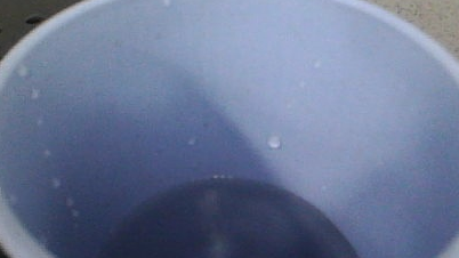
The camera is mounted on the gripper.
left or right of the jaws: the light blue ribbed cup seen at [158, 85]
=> Going by the photo, left.
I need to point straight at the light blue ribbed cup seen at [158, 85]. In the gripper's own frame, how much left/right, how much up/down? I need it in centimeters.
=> Move 1.7 cm to the left and 2.9 cm up.
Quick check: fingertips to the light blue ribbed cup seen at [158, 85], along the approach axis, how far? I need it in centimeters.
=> 1.3 cm from the fingertips.
